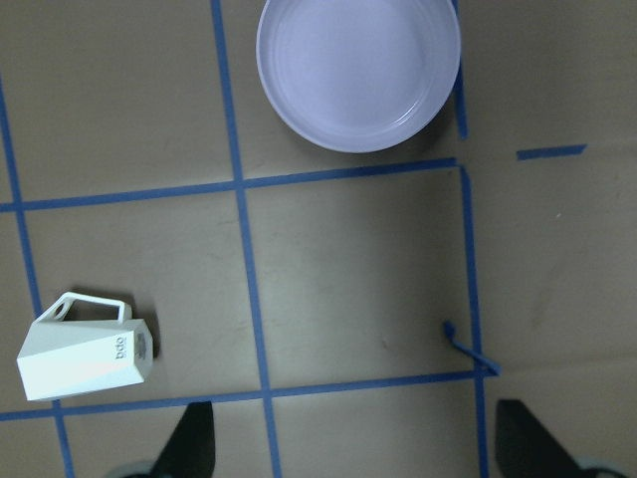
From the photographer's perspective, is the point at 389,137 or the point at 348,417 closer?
the point at 389,137

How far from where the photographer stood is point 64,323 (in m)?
0.468

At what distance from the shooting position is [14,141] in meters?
0.485

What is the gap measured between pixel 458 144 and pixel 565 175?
4.73 inches

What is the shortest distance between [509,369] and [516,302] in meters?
0.078

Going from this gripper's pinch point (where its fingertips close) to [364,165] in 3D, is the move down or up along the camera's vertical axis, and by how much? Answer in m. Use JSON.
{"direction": "up", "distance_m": 0.135}

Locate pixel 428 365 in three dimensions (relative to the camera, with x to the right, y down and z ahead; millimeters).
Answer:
(118, 143, 515)

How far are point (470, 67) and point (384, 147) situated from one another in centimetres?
12.5

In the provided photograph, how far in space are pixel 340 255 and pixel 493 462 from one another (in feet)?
0.983

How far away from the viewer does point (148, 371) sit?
1.597 feet

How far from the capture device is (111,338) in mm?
454

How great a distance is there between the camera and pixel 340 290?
1.657 ft

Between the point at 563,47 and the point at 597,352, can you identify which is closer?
the point at 563,47

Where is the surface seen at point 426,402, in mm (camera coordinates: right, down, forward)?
(117, 186, 521)

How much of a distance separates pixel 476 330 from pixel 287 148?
0.287 m

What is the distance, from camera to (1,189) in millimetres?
491

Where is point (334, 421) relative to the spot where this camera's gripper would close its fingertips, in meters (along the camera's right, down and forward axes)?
(0.002, 0.150, 0.363)

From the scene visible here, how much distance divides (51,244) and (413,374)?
423 mm

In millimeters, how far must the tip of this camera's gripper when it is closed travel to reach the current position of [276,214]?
350

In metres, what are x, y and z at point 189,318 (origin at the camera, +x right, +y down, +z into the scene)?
(-0.147, 0.088, 0.509)

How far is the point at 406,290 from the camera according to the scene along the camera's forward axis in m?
0.505

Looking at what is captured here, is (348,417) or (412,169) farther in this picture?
(348,417)

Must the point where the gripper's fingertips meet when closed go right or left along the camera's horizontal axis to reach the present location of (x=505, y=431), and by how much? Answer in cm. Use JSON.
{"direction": "right", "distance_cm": 4.3}

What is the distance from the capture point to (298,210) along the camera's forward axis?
1.621ft

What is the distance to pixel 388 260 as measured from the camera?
50.1 centimetres
